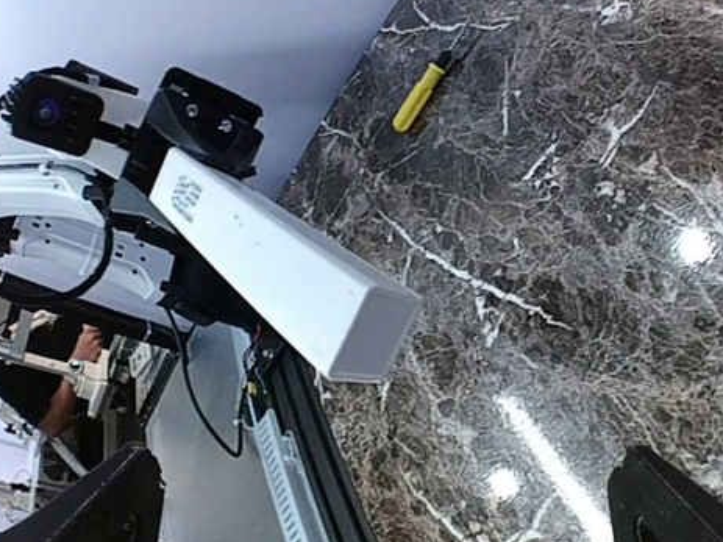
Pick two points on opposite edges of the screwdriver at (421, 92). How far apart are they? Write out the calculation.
Actual span ~ 13.9 cm
Edge pixels: (396, 130), (466, 26)
Span in pixels = sqrt((466 - 396)**2 + (130 - 26)**2) = 125 px
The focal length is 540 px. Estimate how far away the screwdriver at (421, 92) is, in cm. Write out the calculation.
Distance from the camera = focal length * actual span / span in pixels = 540 * 13.9 / 125 = 60.0 cm
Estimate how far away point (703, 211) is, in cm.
28.2
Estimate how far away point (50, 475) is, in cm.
308.3
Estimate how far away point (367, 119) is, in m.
0.664
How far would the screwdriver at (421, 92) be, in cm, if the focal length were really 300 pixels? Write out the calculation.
Distance from the camera = focal length * actual span / span in pixels = 300 * 13.9 / 125 = 33.4 cm
